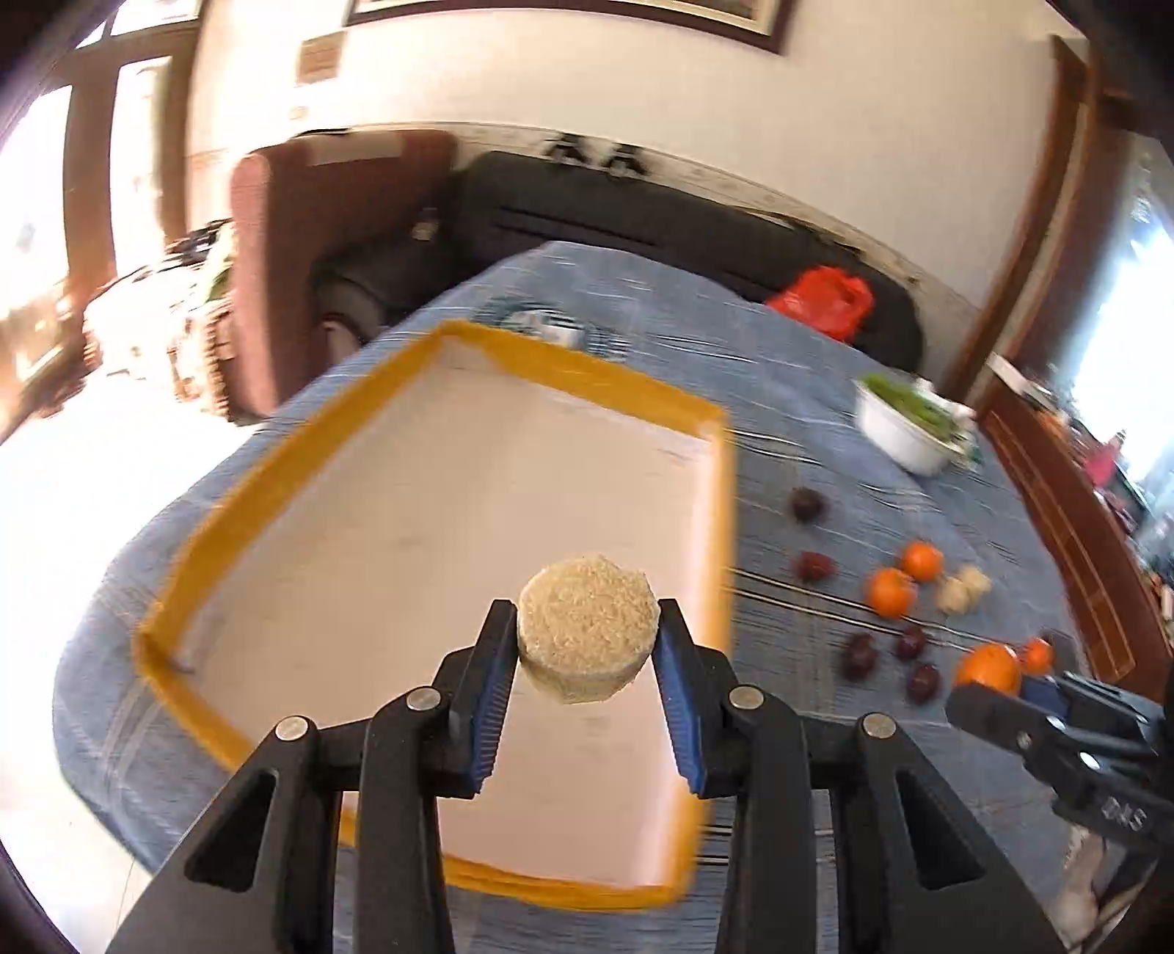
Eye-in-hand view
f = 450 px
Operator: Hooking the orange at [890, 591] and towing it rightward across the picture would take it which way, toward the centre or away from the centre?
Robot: away from the centre
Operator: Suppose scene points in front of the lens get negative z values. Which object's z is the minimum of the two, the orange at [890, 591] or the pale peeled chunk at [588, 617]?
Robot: the orange
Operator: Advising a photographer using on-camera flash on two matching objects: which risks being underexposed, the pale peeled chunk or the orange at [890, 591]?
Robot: the orange
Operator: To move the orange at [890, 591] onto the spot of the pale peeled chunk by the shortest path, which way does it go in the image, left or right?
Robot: left
